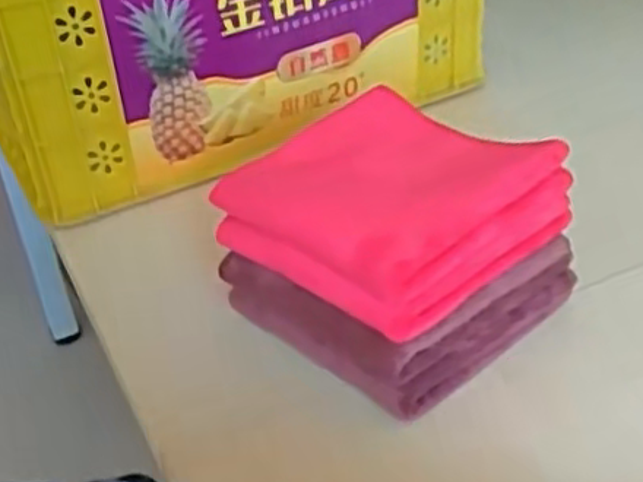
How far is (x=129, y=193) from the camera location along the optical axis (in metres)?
0.799

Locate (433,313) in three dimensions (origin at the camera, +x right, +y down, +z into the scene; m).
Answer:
(0.063, 0.041, 0.539)

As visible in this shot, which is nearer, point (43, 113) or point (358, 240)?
point (358, 240)

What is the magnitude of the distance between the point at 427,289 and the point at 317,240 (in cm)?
7.2

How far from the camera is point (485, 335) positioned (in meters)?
0.583

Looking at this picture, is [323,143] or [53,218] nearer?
[323,143]

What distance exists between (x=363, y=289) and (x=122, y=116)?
32.7 centimetres

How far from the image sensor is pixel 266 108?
820 mm

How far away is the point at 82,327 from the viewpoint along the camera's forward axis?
75.76 inches

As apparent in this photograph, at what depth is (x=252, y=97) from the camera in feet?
2.641

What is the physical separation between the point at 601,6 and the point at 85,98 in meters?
0.666

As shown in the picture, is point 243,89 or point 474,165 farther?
point 243,89

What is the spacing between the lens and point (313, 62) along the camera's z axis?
828 millimetres

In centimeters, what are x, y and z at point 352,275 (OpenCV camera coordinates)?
(1.8, 1.9, 53.2)

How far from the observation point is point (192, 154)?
0.814 m

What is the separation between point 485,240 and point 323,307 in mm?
105

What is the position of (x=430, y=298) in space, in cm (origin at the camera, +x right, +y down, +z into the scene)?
(6.1, 3.2, 53.2)

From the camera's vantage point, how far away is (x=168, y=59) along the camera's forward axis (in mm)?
747

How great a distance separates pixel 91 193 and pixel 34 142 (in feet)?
0.216

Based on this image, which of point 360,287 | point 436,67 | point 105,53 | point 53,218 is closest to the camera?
point 360,287

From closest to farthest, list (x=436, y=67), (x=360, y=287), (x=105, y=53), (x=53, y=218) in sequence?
(x=360, y=287) → (x=105, y=53) → (x=53, y=218) → (x=436, y=67)

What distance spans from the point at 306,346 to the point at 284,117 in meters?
0.283

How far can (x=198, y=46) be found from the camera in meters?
0.745
